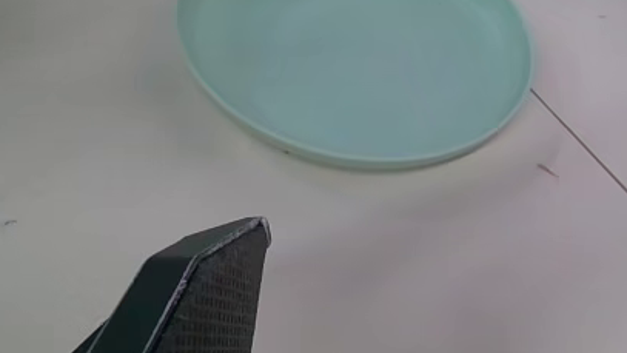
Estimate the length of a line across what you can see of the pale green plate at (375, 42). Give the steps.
Physical span ≈ 20.0 cm
Endpoints: (184, 42), (529, 42)
Span in pixels = 529 - 184 = 345 px
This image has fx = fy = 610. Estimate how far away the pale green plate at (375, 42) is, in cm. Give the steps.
Depth = focal length × physical span / span in pixels = 610 × 20.0 / 345 = 35.4 cm
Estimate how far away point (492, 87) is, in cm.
34.9
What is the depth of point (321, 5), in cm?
36.8
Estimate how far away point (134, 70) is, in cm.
30.5
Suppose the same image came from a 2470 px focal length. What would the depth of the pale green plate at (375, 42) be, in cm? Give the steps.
Depth = focal length × physical span / span in pixels = 2470 × 20.0 / 345 = 143.2 cm
